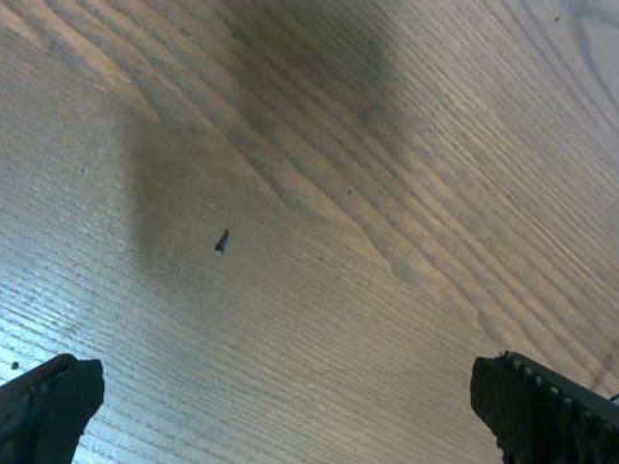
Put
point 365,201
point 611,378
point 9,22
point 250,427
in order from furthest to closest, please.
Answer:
point 611,378 → point 365,201 → point 250,427 → point 9,22

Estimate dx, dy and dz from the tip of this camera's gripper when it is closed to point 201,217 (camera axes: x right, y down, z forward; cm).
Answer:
(-5.1, -4.2, 12.1)

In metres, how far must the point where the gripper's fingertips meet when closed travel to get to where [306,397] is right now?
0.162

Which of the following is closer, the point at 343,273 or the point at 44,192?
the point at 44,192

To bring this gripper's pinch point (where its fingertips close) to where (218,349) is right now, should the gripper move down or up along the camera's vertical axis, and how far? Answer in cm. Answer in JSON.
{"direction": "down", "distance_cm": 2.9}

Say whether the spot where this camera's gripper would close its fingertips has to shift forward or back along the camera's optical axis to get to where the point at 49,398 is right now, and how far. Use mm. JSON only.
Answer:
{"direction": "back", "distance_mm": 19}

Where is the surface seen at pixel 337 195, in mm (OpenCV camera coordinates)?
(16, -21, 247)

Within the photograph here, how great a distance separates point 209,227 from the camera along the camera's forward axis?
0.218m

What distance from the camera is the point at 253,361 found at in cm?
23.0

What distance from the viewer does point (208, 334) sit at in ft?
0.721

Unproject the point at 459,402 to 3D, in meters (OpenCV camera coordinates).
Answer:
(0.102, 0.117, 0.290)

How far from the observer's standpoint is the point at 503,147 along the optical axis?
29.8 cm

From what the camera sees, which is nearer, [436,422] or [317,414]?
[317,414]

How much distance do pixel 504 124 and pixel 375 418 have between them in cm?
21.6

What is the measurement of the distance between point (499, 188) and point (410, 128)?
84mm

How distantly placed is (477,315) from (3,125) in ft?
0.975

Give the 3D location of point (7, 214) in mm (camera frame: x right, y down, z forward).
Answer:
(-137, -8, 181)

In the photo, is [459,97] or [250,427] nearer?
[250,427]

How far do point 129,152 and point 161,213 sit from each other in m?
0.033

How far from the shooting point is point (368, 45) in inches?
9.93

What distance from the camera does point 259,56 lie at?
226 mm

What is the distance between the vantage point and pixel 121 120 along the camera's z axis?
199 mm

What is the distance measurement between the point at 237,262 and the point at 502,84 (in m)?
0.220

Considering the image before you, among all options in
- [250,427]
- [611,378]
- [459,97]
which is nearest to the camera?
[250,427]

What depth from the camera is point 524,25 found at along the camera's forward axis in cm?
30.2

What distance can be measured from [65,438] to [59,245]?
0.131 m

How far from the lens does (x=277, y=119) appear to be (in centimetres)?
23.1
